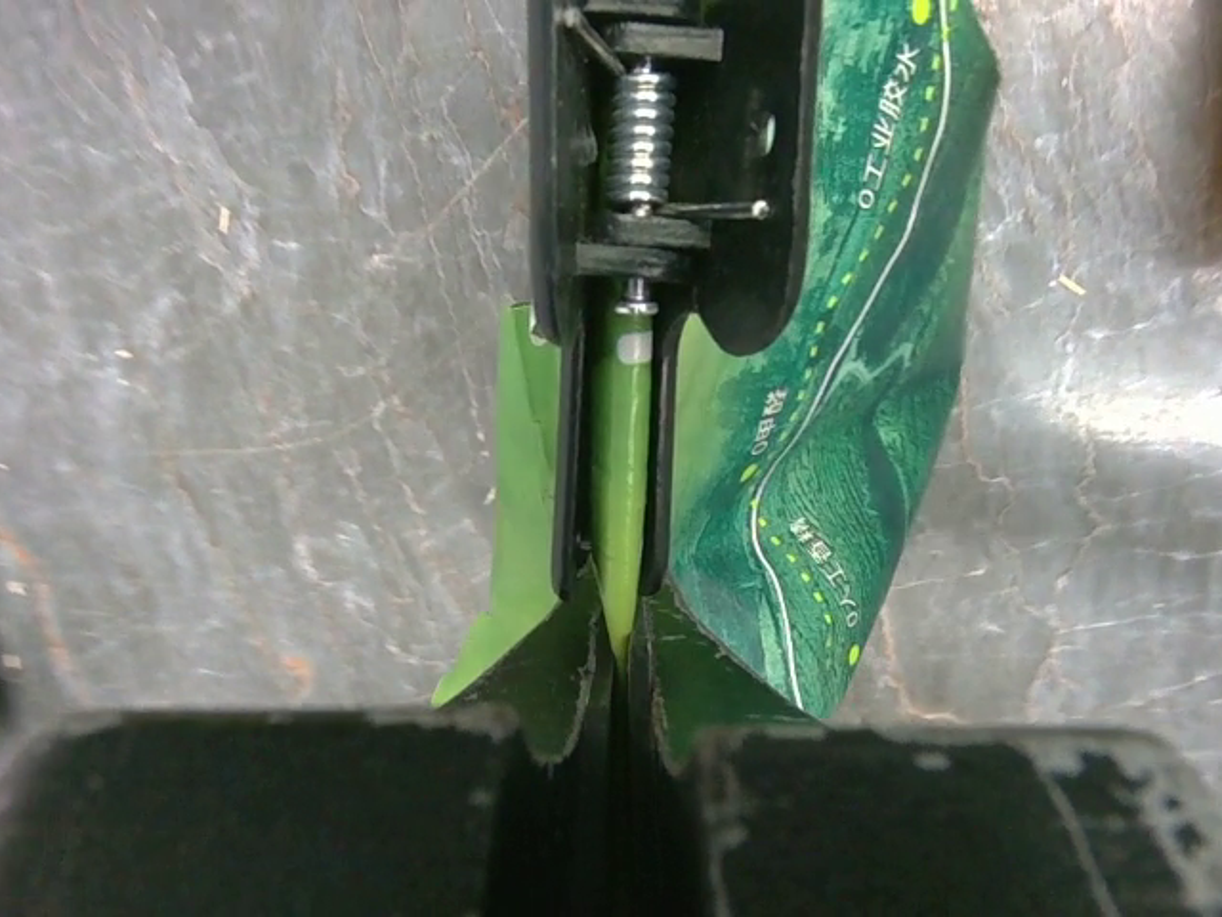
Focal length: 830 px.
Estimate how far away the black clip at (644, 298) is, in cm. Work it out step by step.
True span ≈ 2.9 cm
Edge pixels: (533, 298), (795, 298)
Span in pixels = 795 - 533 = 262 px
Depth = focal length * true span / span in pixels = 830 * 2.9 / 262 = 9.2 cm
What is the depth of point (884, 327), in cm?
16.3
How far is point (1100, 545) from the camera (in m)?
0.270
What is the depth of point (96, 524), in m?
0.392
